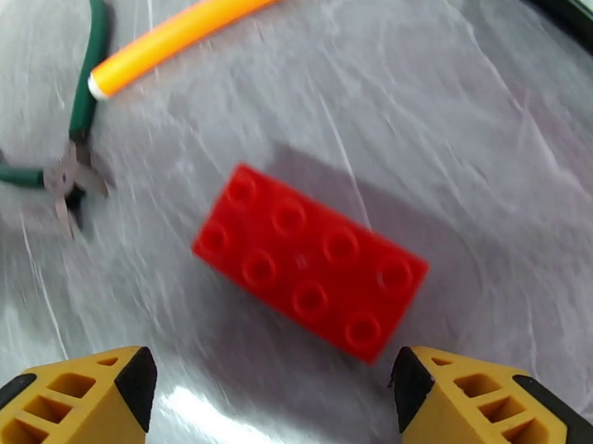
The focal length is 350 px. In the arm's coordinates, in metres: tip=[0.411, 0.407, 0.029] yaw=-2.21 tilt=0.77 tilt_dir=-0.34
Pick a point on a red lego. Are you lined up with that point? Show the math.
Red lego: at (329, 274)
Where the gripper would land, going straight down: (294, 355)
Gap right in the image: about 0.015 m
Gap up in the image: about 0.027 m
Image right, in the arm's axes = (cos(yaw), sin(yaw)) = (cos(-2.21), sin(-2.21)) = (-0.597, -0.803)
Image up, in the arm's axes = (-sin(yaw), cos(yaw)) = (0.803, -0.597)
Move = gap right * image right + gap up * image up = 0.015 * (-0.597, -0.803) + 0.027 * (0.803, -0.597) = (0.013, -0.028) m
Goal = tip + move = (0.411, 0.407) + (0.013, -0.028) = (0.424, 0.379) m
Distance to move = sqrt(0.013^2 + (-0.028)^2) = 0.031 m
Lined up (within 0.02 m)? 0.031 >= 0.02, so no
